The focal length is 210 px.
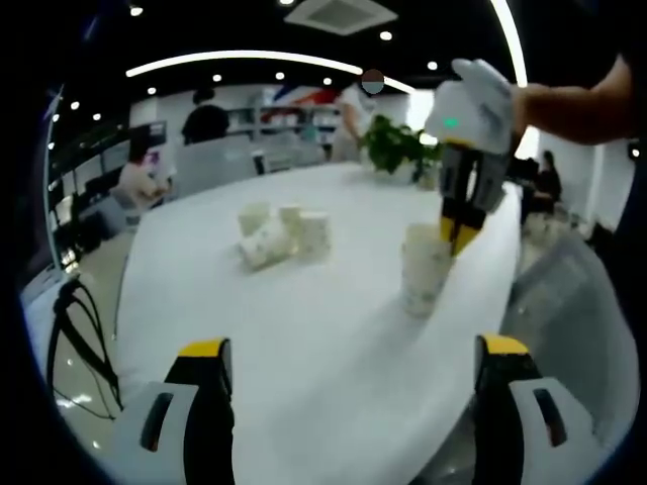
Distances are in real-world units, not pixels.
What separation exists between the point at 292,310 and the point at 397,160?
0.783 meters

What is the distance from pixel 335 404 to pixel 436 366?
121mm

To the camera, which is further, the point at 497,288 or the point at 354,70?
the point at 354,70

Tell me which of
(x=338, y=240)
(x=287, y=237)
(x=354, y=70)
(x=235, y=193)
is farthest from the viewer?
(x=354, y=70)

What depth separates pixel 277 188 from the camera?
2.801 ft

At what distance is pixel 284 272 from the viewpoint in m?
0.358

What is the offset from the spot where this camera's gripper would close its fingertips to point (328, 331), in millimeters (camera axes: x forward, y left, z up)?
(131, 19, -54)

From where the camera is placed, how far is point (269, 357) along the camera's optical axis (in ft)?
0.708

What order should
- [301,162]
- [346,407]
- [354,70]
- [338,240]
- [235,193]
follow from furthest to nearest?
[354,70] > [301,162] > [235,193] > [338,240] > [346,407]

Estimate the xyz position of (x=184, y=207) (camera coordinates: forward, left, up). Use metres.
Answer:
(0.694, 0.664, 0.167)

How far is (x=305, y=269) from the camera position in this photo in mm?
368

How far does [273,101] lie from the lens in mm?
4183

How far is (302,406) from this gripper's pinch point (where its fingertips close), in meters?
0.121

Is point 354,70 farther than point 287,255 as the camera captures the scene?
Yes

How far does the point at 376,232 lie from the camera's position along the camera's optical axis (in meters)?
0.494

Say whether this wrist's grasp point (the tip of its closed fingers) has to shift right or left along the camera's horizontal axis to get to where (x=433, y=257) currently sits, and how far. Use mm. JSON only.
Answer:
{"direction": "right", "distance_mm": 100}

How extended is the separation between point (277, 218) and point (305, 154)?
285.5 centimetres

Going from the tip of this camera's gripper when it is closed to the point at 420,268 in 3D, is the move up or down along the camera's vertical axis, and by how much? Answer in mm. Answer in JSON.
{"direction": "up", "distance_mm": 27}

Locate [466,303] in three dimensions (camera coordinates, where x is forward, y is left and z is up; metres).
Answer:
(0.293, -0.190, -0.087)

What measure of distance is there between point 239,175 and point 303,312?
1036 mm

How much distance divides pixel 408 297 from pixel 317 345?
13.1 centimetres

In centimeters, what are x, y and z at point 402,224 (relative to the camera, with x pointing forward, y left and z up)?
(54.1, -14.7, 6.0)

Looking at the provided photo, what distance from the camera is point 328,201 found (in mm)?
686

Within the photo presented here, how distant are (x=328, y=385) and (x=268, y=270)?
23.1cm

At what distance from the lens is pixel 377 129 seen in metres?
0.799

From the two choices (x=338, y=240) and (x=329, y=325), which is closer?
(x=329, y=325)

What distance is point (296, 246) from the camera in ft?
1.408
